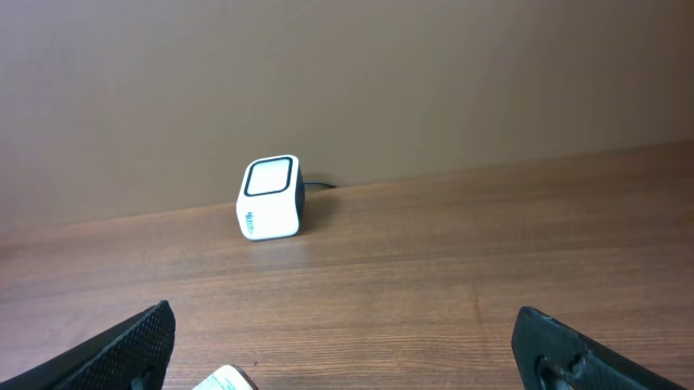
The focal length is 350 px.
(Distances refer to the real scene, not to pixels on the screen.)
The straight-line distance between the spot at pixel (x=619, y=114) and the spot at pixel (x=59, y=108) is 95.3 centimeters.
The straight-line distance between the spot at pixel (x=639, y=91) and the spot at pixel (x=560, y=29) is 16.4 centimeters.
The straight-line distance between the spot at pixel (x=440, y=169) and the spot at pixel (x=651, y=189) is 28.7 centimeters.
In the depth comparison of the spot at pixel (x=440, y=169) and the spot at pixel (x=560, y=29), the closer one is the spot at pixel (x=560, y=29).
